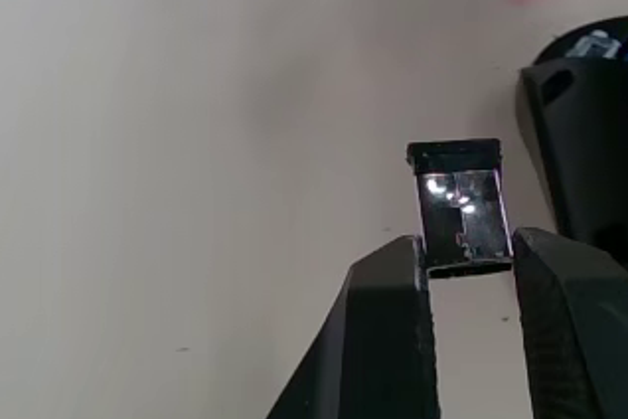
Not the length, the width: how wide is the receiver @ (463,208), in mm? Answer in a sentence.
The physical width of the receiver @ (463,208) comes out to 12 millimetres.
